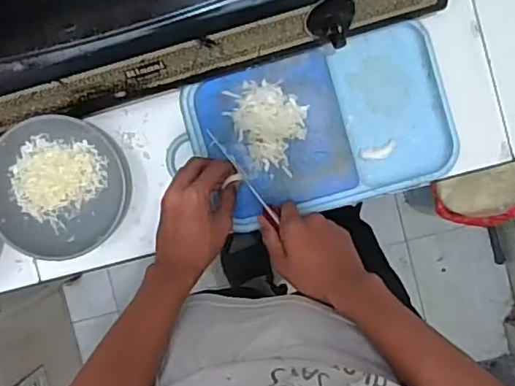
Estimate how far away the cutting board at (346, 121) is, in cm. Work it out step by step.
Edges: (194, 154), (442, 81)
Physical size ≈ 31.0 cm
Size in the image = √((442 - 194)² + (154 - 81)²) = 259 px
Focal length ≈ 570 px
Depth = focal length × physical size / size in the image = 570 × 31.0 / 259 = 68.2 cm
